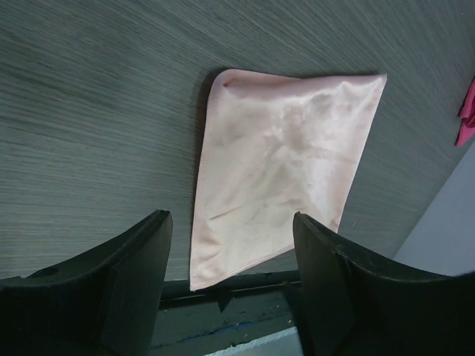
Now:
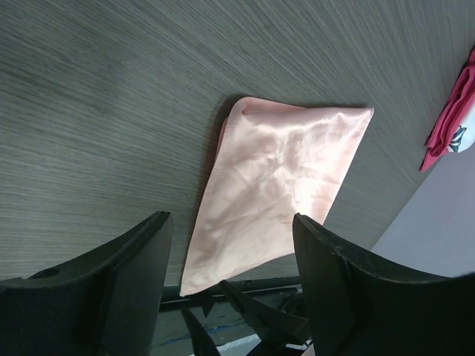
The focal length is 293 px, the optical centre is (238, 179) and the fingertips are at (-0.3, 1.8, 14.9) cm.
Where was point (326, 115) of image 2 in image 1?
[327, 85]
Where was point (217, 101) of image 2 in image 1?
[197, 77]
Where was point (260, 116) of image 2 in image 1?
[246, 88]
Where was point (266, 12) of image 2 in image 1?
out of view
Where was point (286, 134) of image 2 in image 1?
[280, 108]
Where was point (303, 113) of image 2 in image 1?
[298, 84]
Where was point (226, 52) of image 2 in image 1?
[198, 20]
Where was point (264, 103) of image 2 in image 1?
[251, 75]
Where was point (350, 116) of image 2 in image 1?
[358, 85]
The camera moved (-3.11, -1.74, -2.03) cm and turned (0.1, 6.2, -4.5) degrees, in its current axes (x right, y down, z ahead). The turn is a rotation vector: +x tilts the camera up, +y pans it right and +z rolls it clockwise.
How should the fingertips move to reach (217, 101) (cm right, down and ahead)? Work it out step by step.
In image 1: (197, 77)
Lens distortion: small
With the camera's turn undone = (197, 77) rotated by (-0.1, -6.2, 4.5) degrees = (172, 71)
Shift in x = 172 - 217 = -45 px
Pixels from centre = 172 - 238 = -66 px
Depth = (focal length * move right - pixels from centre * move ahead) / shift = (293 * (-3.11) - (-66) * (-2.03)) / (-45) = (-911.23 - 133.98) / (-45) = -1045.21 / (-45) = 23.2 cm
Right of the camera = (x - centre x) * depth / focal length = (217 - 238) * 23.2 / 293 = -1.7 cm
Down from the camera = (y - centre y) * depth / focal length = (101 - 179) * 23.2 / 293 = -6.2 cm
From the fingertips = (right, down, depth) - fingertips = (-1.7, -6.2, 23.2) - (-0.3, 1.8, 14.9) = (-1.4, -8.0, 8.3) cm
Is that point where the fingertips would close? no
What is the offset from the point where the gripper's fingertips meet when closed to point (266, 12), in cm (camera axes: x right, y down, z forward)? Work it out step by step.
In image 1: out of view, so can't triangulate
Estimated depth ≈ 22.0 cm
Right of the camera ≈ 2.2 cm
Down from the camera ≈ -12.7 cm
From the fingertips = (right, down, depth) - fingertips = (2.2, -12.7, 22.0) - (-0.3, 1.8, 14.9) = (2.5, -14.5, 7.1) cm
Is that point where the fingertips would close? no
